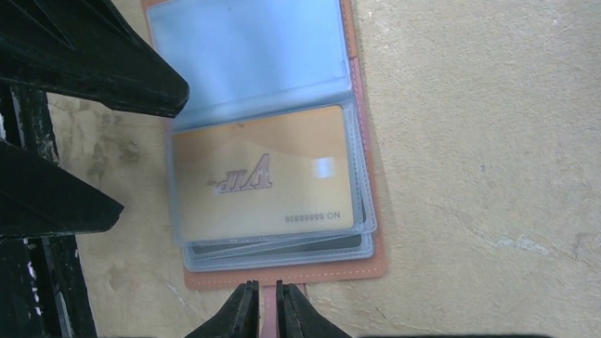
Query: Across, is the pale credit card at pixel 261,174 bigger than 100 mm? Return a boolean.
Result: False
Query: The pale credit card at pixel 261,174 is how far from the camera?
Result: Estimated at 7.3 in.
